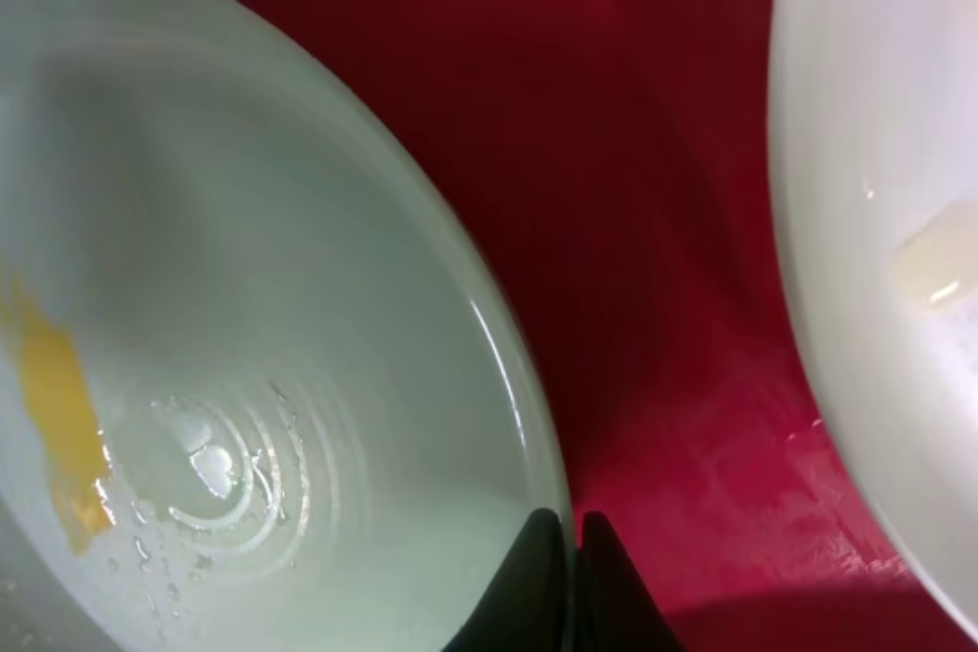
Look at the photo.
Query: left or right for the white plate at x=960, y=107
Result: right
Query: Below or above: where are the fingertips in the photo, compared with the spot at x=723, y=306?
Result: below
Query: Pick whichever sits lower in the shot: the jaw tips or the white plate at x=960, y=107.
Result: the jaw tips
